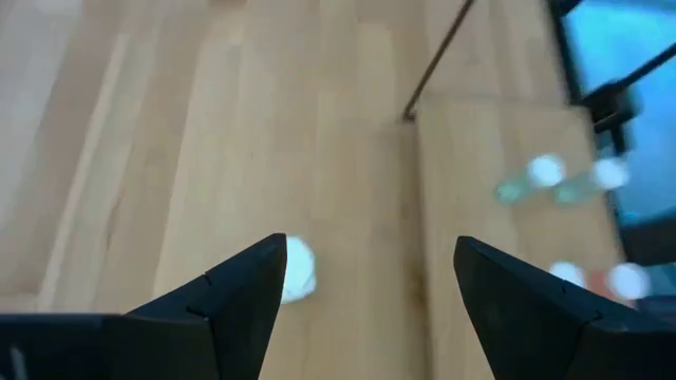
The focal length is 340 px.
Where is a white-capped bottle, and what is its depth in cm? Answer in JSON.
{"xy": [543, 174], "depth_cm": 27.8}
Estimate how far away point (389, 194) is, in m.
0.370
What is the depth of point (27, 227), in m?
0.313
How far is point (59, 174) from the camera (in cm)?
33.2
